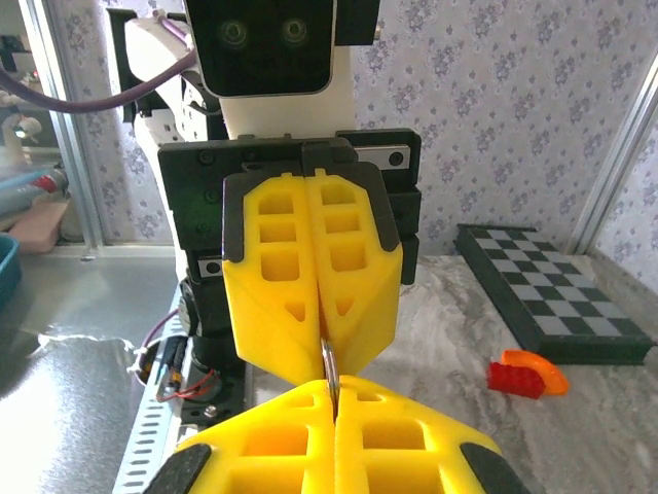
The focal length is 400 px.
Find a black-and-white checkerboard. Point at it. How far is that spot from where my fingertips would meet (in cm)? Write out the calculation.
Where the fingertips would meet: pixel (334, 399), depth ~ 9.3 cm
Black-and-white checkerboard: pixel (555, 293), depth ~ 65.7 cm
Forward = object depth - fingertip depth = 65.7 - 9.3 = 56.4 cm
Right of the fingertips ~ 37.0 cm
Down from the fingertips ~ 4.1 cm
Total distance = sqrt(forward**2 + right**2 + down**2) = sqrt(56.4**2 + 37.0**2 + 4.1**2) = 67.6 cm
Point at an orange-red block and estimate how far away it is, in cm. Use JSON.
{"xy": [526, 375], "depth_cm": 52.6}
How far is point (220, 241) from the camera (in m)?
0.16
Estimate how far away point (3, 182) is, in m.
0.84
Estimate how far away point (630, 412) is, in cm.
51.3
